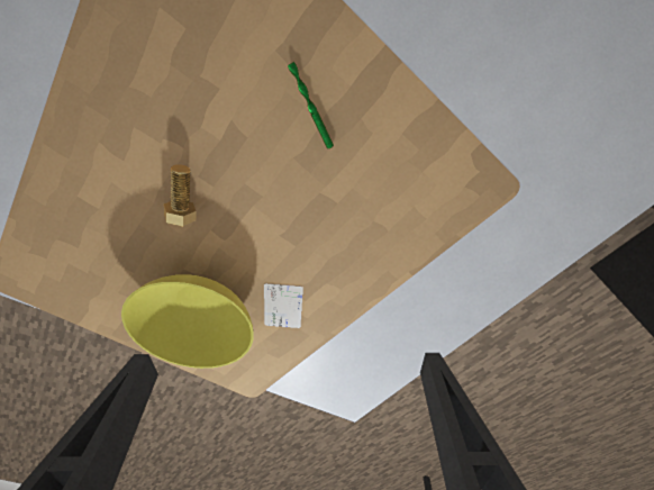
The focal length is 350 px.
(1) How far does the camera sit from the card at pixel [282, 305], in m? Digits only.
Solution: 0.506
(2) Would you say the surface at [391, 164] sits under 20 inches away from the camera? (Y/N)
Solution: Y
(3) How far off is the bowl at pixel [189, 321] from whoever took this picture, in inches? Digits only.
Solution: 20.7
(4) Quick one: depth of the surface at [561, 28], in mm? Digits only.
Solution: 297
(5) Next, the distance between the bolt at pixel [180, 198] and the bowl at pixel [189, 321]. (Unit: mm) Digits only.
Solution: 225
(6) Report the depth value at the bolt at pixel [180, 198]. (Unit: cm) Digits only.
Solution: 38.1
